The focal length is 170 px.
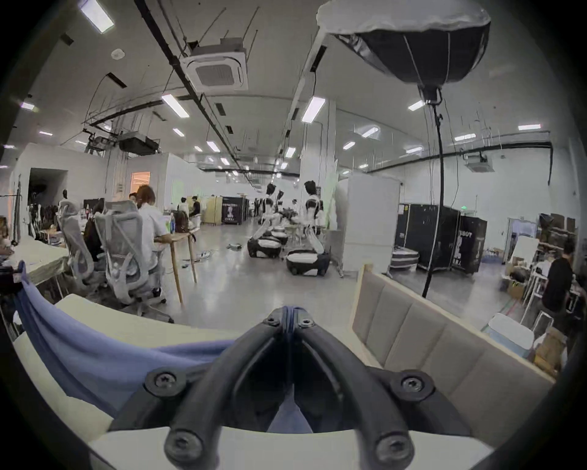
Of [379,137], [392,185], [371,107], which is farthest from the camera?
[379,137]

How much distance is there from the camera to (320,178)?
5.403 metres

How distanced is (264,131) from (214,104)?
89.67 inches

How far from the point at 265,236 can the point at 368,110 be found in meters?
5.478

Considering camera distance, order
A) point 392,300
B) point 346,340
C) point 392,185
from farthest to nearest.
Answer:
point 392,185, point 346,340, point 392,300

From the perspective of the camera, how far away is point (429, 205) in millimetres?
2885

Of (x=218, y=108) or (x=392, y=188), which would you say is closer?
(x=392, y=188)

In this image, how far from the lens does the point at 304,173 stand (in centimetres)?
539.3

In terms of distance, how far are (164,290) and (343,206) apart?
9.874ft

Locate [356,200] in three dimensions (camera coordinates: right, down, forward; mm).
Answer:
(1026, -567, 2669)

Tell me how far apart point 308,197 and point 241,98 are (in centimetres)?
474.0

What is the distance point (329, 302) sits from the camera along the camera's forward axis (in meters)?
1.971

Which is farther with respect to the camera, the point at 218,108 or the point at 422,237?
the point at 218,108

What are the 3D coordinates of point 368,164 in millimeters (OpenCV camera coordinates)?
(3040, -2871, 6283)

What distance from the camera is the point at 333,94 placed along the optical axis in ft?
13.575

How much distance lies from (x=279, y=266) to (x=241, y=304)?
1393 mm

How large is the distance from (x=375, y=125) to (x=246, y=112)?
4911 millimetres

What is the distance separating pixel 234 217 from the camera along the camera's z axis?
6642mm

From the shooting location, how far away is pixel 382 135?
5662 mm

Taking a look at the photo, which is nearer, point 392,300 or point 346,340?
point 392,300

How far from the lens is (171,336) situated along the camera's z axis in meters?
0.598

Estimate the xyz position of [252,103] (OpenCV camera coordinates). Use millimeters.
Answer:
(-1398, -4477, 4709)

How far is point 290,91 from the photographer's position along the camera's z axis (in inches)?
159.60
